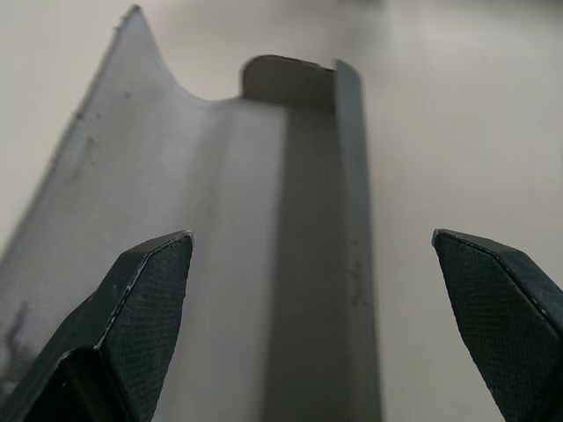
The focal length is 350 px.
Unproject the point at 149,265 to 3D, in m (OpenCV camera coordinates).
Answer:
(-0.028, 0.012, 0.072)

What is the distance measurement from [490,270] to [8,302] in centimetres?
11.0

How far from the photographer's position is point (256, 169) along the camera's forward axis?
0.488ft

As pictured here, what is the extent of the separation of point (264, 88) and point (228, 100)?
0.061 feet

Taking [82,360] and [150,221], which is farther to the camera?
[150,221]

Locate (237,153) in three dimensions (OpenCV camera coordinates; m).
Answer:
(-0.020, -0.025, 0.154)

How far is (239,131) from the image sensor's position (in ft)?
0.526

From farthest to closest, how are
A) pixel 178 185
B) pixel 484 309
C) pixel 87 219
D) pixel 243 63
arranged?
pixel 243 63 → pixel 178 185 → pixel 87 219 → pixel 484 309

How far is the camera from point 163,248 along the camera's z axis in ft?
0.264

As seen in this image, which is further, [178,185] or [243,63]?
[243,63]

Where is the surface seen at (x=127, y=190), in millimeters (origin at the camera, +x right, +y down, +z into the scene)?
(-60, -7, 133)

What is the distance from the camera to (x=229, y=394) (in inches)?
4.02

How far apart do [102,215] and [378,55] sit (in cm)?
16.7

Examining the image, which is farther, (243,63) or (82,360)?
(243,63)

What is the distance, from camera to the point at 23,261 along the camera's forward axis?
8.8 centimetres

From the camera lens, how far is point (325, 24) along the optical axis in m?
0.214

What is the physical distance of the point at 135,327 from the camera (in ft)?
0.213

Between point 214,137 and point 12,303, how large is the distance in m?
0.100

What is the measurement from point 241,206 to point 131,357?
0.270ft

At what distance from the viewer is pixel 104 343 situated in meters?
0.056

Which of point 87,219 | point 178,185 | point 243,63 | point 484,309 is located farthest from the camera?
point 243,63

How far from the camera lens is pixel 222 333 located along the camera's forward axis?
0.112 m

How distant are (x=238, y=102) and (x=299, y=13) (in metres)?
0.092
